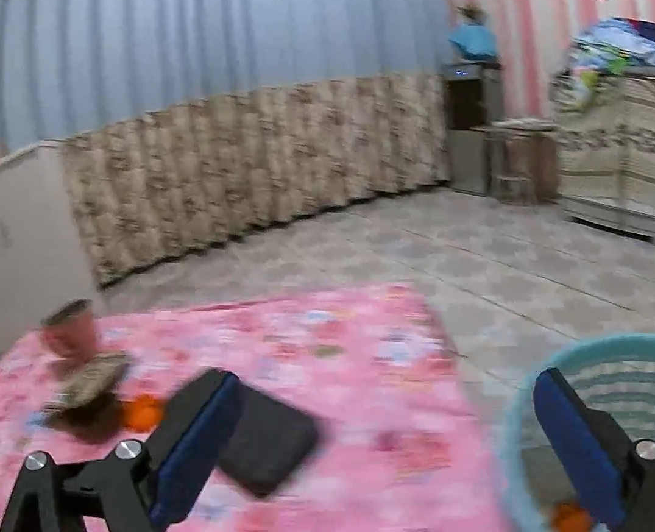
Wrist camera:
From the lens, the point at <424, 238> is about 200 cm away.
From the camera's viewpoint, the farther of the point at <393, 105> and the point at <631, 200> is the point at <393, 105>.
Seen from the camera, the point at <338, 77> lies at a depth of 244 cm.
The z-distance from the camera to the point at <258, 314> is 48 cm.
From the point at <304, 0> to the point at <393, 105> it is 106 cm.
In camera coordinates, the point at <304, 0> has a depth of 214 cm.
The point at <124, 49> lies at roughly 177 cm from the camera.
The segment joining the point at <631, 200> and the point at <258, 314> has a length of 194 cm.
